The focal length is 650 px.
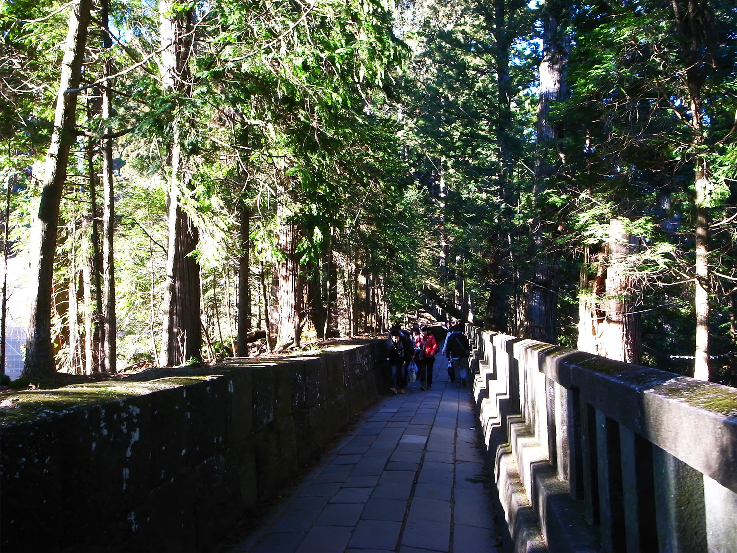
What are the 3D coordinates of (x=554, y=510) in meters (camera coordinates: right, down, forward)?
(0.89, 1.12, 3.12)

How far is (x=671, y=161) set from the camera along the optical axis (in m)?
12.2

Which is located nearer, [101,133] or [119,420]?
[119,420]

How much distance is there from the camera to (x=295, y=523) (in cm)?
530

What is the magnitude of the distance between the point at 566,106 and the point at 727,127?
2651 millimetres

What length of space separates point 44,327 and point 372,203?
27.0 feet

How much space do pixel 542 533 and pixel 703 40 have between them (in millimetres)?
10557

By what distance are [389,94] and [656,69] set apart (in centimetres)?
521

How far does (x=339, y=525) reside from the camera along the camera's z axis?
5.21 metres

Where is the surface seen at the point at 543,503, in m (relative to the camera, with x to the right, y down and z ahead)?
(0.91, 1.18, 3.39)

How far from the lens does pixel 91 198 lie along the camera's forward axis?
11.0 metres

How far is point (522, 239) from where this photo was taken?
62.6 ft

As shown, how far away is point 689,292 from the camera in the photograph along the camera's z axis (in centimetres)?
1217

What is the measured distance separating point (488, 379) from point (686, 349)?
1766 cm

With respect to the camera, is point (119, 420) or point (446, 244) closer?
point (119, 420)

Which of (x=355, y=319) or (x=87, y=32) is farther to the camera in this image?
(x=355, y=319)

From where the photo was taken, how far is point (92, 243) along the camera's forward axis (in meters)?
13.1

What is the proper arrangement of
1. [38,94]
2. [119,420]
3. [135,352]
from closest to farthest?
[119,420] → [38,94] → [135,352]

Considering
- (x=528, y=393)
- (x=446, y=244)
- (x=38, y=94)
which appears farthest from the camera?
(x=446, y=244)

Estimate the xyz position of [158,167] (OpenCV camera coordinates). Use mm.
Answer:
(-3028, -1569, 9414)

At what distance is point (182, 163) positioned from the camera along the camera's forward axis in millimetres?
9055

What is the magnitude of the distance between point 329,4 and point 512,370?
16.6 feet

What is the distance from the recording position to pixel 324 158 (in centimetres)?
946
